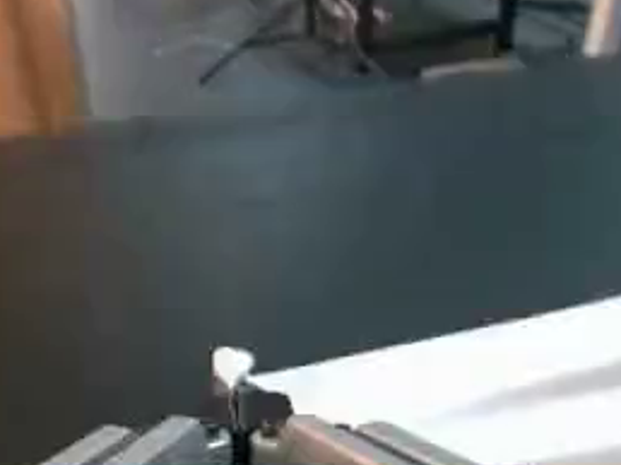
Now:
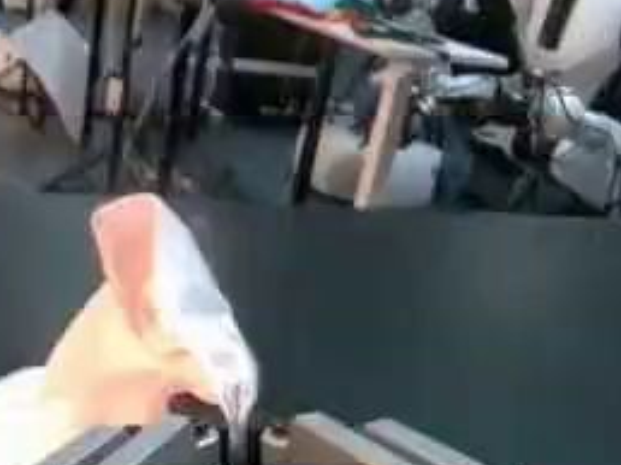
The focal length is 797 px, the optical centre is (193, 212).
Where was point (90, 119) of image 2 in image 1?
out of view
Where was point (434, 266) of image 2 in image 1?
out of view
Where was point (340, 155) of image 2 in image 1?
out of view
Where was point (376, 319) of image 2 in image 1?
out of view
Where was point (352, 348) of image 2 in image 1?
out of view
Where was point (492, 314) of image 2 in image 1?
out of view
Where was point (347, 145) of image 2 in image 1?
out of view
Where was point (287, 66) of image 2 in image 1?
out of view
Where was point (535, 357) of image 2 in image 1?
out of view
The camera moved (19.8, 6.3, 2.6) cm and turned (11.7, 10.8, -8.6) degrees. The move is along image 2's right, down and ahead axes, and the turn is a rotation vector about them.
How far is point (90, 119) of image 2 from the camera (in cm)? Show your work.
Match in image 1: out of view, so can't triangulate
Depth by eye ~ 374.4 cm
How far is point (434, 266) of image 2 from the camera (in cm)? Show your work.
Match in image 1: out of view, so can't triangulate
Depth by eye ~ 58.3 cm
